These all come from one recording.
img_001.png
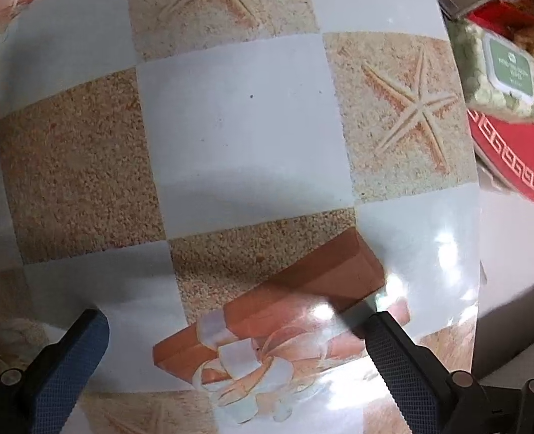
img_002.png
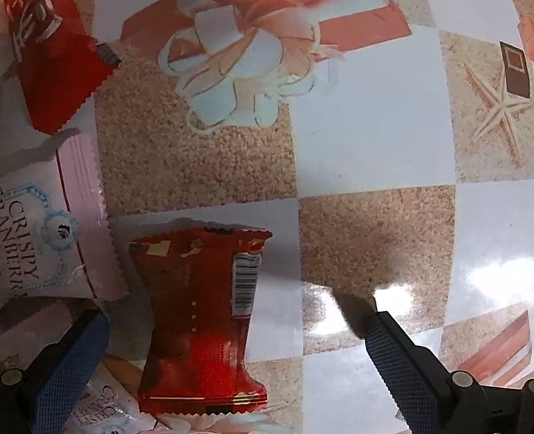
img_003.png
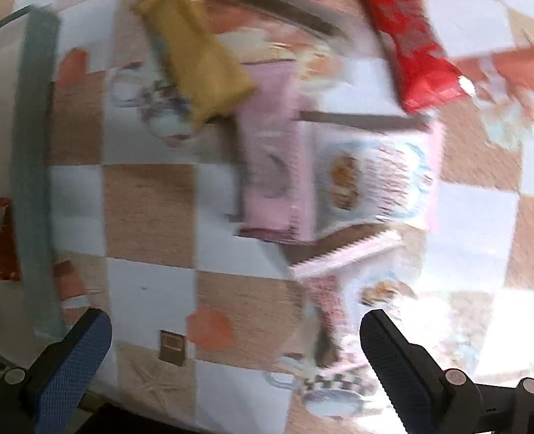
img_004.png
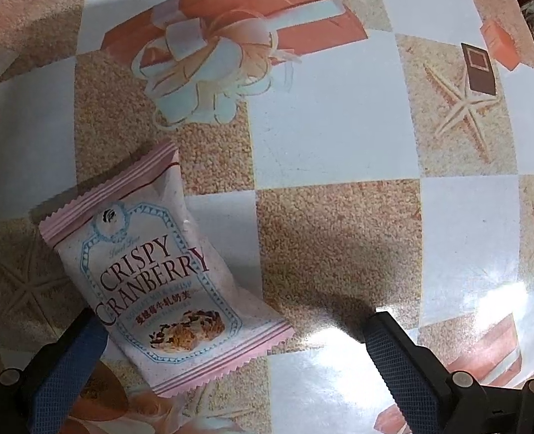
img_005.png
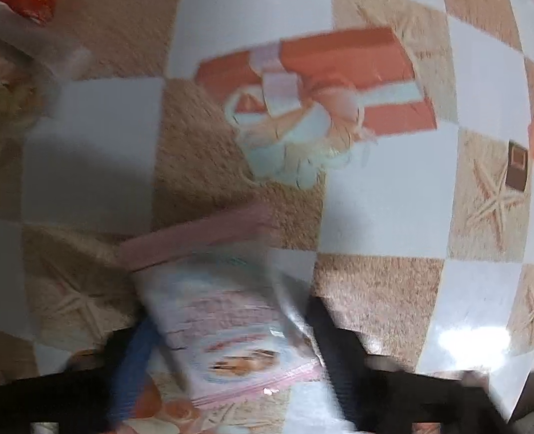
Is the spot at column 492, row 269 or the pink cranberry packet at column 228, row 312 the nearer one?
Between the spot at column 492, row 269 and the pink cranberry packet at column 228, row 312, the one that comes first in depth is the pink cranberry packet at column 228, row 312.
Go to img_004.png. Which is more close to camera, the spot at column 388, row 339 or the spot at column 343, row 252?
Between the spot at column 388, row 339 and the spot at column 343, row 252, the one closer to the camera is the spot at column 388, row 339.
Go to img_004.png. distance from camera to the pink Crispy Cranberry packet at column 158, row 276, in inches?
The pink Crispy Cranberry packet at column 158, row 276 sits 3.8 inches from the camera.
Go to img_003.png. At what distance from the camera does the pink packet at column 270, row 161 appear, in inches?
The pink packet at column 270, row 161 is at a depth of 5.9 inches.
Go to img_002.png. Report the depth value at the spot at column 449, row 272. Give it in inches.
The depth of the spot at column 449, row 272 is 4.7 inches.
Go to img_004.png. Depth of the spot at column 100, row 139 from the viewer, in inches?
The estimated depth of the spot at column 100, row 139 from the camera is 4.1 inches.
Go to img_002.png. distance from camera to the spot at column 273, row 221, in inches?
The spot at column 273, row 221 is at a depth of 4.3 inches.
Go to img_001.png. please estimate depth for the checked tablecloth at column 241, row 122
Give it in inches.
From the lens, the checked tablecloth at column 241, row 122 is about 4.1 inches away.
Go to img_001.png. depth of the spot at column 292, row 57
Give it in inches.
The camera depth at the spot at column 292, row 57 is 4.0 inches.
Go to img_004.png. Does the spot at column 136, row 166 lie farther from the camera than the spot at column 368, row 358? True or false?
False.
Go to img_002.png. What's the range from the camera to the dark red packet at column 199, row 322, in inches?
The dark red packet at column 199, row 322 appears at a camera distance of 3.5 inches.
